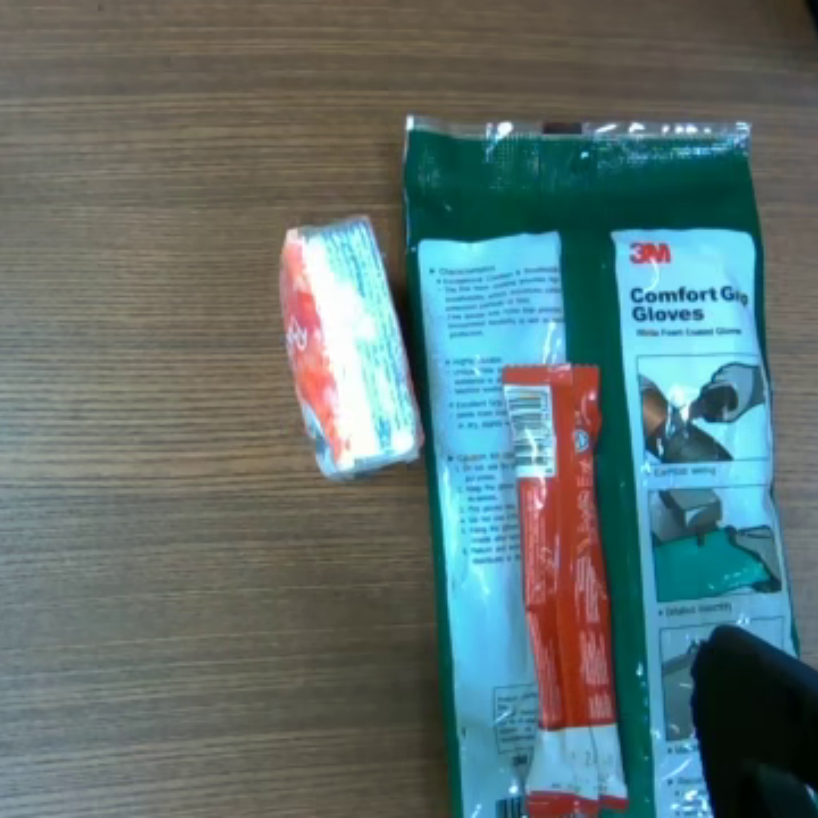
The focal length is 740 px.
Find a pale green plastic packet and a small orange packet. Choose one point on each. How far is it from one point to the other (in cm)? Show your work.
Pale green plastic packet: pixel (585, 260), depth ~ 26.4 cm
Small orange packet: pixel (551, 394), depth ~ 25.3 cm
Gap in the image plane ~ 5.1 cm
Depth gap = 26.4 - 25.3 = 1.1 cm
Straight-line distance = sqrt(gap in the image plane**2 + depth gap**2) = sqrt(5.1**2 + 1.1**2) = 5.2 cm
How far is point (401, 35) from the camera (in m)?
0.279
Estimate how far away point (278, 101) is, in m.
0.271
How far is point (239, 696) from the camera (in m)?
0.250
